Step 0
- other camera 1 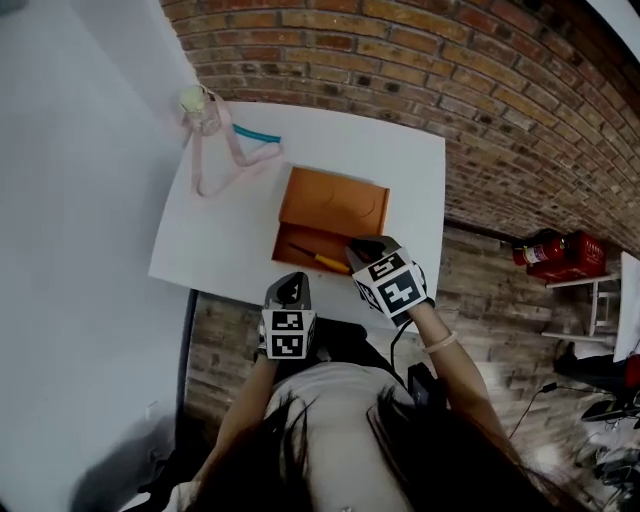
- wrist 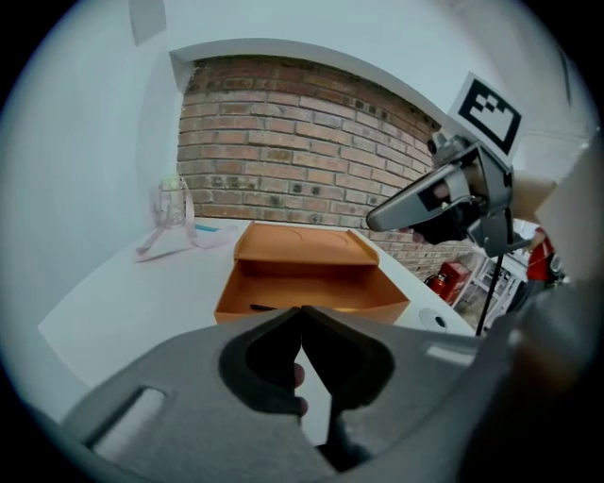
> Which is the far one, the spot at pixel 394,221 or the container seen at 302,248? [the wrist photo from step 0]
the container seen at 302,248
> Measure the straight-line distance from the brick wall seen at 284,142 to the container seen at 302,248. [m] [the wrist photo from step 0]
0.452 m
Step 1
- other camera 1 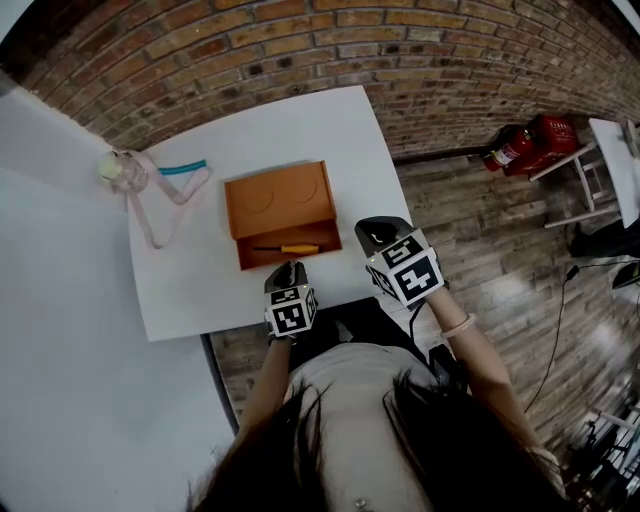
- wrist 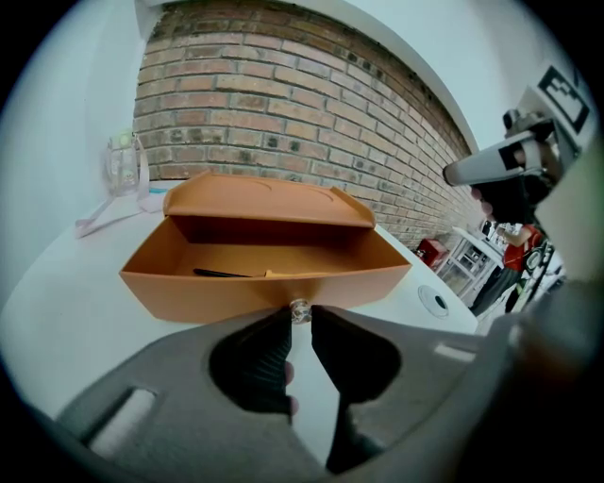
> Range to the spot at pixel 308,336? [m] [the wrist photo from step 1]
0.111 m
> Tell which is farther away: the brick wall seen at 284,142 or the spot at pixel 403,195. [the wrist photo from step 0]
the brick wall seen at 284,142
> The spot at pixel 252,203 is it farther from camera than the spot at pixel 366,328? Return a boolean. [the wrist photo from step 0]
true
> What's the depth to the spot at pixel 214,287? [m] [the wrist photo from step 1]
0.090 m
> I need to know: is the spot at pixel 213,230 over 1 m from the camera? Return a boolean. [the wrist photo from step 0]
false
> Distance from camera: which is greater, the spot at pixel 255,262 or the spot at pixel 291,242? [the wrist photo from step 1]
the spot at pixel 291,242
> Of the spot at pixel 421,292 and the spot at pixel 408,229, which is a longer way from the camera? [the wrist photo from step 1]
the spot at pixel 408,229
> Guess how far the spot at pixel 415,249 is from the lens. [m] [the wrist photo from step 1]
1.145 m
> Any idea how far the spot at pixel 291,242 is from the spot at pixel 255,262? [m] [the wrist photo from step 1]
0.062 m
